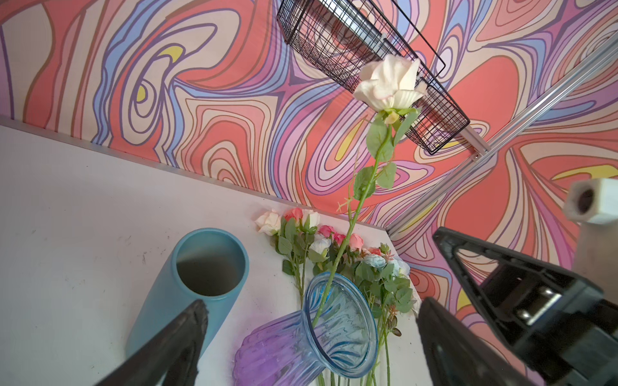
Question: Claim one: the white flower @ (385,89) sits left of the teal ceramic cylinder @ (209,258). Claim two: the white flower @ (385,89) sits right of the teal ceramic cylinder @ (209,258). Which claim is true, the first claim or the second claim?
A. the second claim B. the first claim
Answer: A

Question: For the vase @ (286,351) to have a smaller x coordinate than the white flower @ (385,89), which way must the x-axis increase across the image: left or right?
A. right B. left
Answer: A

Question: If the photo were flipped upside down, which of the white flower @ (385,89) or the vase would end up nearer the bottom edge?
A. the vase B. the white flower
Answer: B

